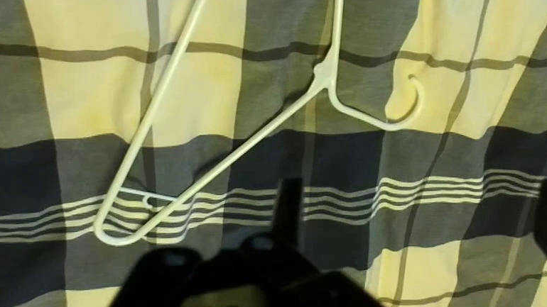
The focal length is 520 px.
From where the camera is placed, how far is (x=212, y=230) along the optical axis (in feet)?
1.635

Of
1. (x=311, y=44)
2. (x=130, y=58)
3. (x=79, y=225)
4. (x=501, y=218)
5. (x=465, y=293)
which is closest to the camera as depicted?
(x=130, y=58)

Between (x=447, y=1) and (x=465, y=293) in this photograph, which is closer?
(x=447, y=1)

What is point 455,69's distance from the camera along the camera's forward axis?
461 millimetres

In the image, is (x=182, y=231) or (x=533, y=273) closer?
(x=182, y=231)

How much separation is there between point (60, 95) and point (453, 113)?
34.3 cm

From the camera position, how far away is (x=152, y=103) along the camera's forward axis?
16.07 inches

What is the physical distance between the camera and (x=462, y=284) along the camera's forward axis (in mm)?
642

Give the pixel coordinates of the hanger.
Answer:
(327, 75)

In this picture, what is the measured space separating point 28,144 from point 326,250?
0.291 meters

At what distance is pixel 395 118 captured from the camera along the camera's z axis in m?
0.479

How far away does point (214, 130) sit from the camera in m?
0.441

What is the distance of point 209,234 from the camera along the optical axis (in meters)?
0.500

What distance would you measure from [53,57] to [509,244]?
54.6cm

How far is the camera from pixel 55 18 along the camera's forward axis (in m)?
0.358

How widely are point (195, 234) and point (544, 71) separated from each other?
1.228 feet

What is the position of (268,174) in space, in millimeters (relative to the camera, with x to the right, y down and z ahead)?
(-4, 20, 481)

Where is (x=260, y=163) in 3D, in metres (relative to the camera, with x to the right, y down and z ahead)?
(-0.011, 0.009, 0.472)
